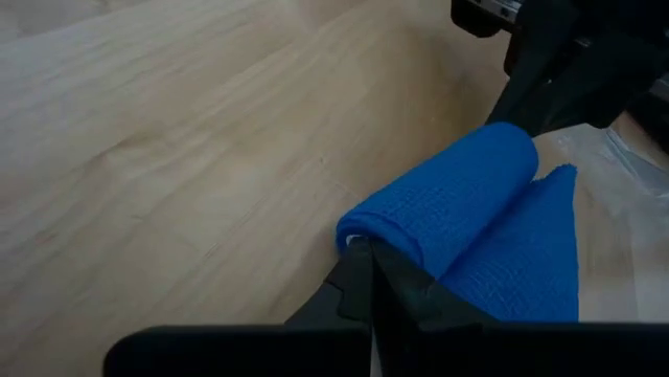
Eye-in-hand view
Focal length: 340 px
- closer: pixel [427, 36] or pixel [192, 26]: pixel [192, 26]
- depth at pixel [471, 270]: 11.8 centimetres
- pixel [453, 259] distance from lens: 11.1 centimetres
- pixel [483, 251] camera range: 12.5 centimetres
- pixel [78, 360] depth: 7.7 centimetres
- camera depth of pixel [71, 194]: 9.0 centimetres
